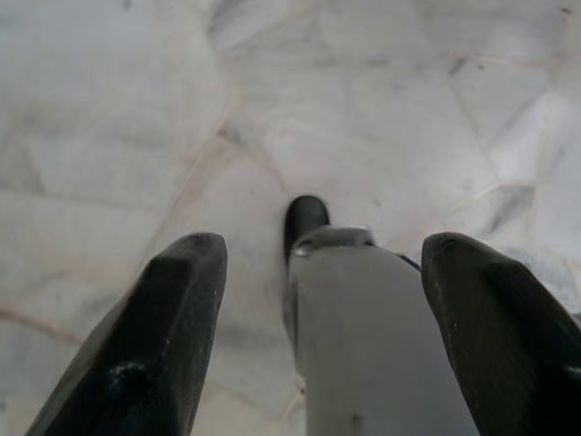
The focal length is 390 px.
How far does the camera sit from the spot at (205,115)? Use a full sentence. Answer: The spot at (205,115) lies at roughly 60.4 centimetres from the camera.
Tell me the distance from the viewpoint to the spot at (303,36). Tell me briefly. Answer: The scene depth at the spot at (303,36) is 60.4 centimetres.
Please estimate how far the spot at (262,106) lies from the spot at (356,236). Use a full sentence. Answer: A straight line from the spot at (262,106) to the spot at (356,236) would be 38.3 centimetres long.
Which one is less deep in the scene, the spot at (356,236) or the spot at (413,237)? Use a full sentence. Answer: Of the spot at (356,236) and the spot at (413,237), the shallower in depth is the spot at (356,236).
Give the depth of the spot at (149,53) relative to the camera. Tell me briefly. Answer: The spot at (149,53) sits 60.0 centimetres from the camera.
